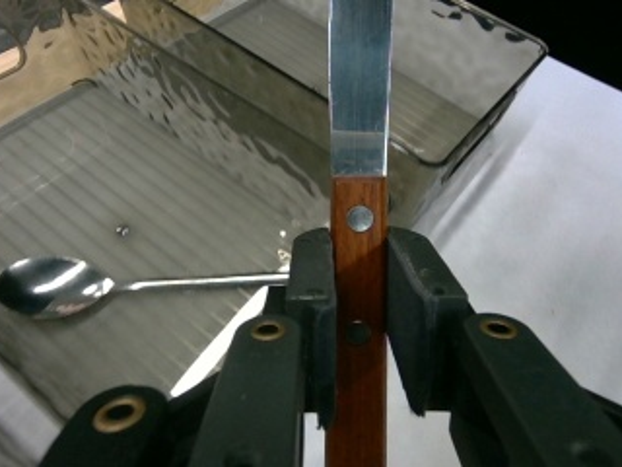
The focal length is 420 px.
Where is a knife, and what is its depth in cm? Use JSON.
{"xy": [364, 80], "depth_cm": 8.5}
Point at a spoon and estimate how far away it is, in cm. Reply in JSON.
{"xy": [49, 287], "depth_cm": 21.7}
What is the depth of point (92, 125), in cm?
29.9
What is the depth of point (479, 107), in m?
0.34
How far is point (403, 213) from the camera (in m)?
0.25
